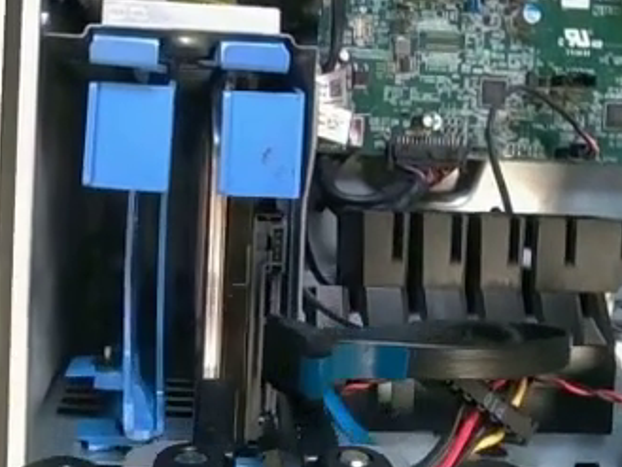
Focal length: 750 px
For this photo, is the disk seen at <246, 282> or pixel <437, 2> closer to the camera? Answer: the disk seen at <246, 282>
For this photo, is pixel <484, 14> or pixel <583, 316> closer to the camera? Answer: pixel <583, 316>
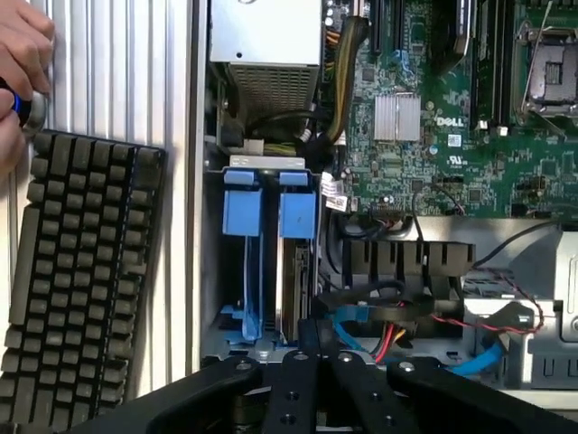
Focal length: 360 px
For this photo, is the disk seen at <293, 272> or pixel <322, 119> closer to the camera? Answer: the disk seen at <293, 272>
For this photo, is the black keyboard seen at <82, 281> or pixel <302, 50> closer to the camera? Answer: pixel <302, 50>
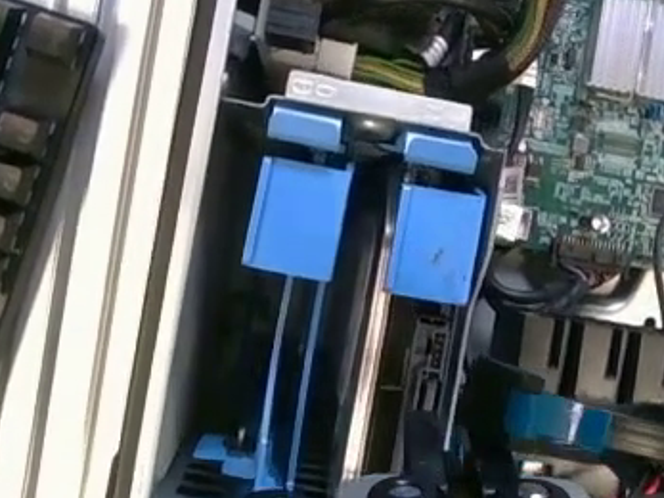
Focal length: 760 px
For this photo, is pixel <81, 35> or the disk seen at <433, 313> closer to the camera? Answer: the disk seen at <433, 313>
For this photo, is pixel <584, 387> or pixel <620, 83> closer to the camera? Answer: pixel <584, 387>
